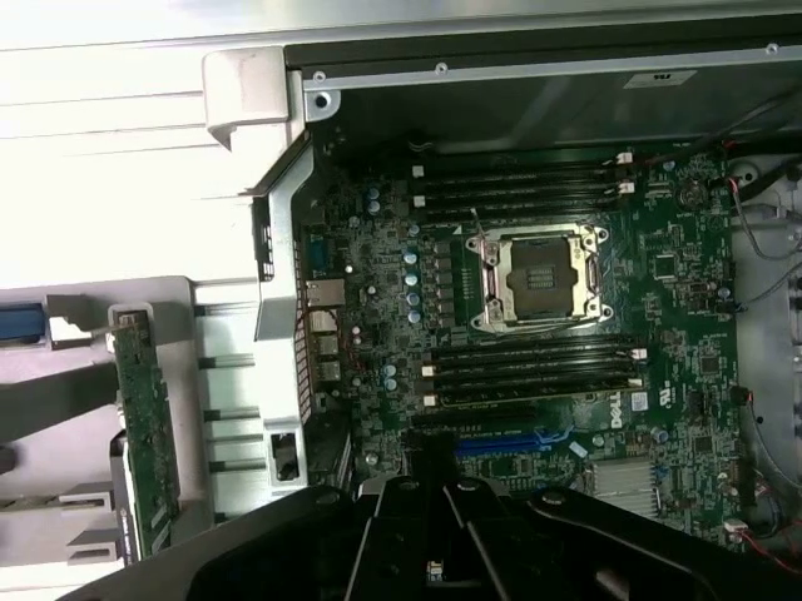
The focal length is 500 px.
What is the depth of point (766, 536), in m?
0.360
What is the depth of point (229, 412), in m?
0.373
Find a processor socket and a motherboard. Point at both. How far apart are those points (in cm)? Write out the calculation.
Processor socket: pixel (541, 282), depth ≈ 35.0 cm
Motherboard: pixel (530, 306), depth ≈ 35.0 cm
Offset in the image plane ≈ 1.9 cm
Depth offset = 35.0 - 35.0 = 0.0 cm
Distance = √(offset in the image plane² + depth offset²) = √(1.9² + 0.0²) = 1.9 cm
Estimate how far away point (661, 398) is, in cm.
35.8
